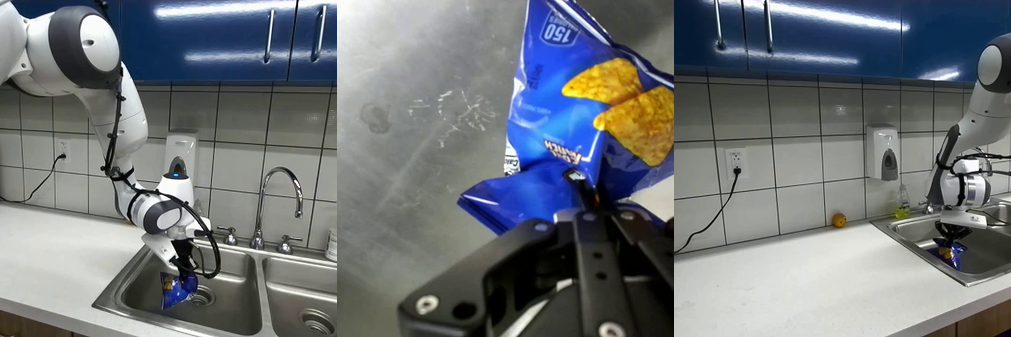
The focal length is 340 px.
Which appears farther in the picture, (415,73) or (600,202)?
(415,73)

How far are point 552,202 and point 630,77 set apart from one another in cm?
6.1

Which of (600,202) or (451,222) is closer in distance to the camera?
(600,202)

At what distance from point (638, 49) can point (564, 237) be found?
16.8cm

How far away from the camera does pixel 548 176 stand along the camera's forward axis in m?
0.16

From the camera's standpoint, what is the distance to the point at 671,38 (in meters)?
0.23

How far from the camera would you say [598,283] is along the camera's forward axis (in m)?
0.08

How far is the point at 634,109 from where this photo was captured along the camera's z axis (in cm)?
13.0

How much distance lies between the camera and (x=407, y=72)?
0.23 metres

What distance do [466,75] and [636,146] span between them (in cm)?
14.0

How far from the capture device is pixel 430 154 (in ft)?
0.88

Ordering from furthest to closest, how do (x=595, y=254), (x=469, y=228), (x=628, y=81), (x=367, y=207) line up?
(x=469, y=228)
(x=367, y=207)
(x=628, y=81)
(x=595, y=254)

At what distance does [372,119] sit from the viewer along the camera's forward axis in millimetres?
250

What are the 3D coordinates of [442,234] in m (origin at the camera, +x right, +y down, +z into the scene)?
(-0.057, 0.060, 0.317)

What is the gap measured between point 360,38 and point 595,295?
209 mm

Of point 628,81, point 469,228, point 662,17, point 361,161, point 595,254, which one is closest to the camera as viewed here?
point 595,254

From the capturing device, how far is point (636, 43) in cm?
22.6

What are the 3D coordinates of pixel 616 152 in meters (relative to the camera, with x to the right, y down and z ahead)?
(0.045, -0.006, 0.135)

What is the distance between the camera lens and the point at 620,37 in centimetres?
22.3

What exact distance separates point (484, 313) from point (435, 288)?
0.64 inches

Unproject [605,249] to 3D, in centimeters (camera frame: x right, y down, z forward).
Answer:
(2.9, 2.3, 9.6)

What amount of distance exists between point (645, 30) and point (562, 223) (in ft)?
0.54

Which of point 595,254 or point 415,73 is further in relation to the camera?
point 415,73
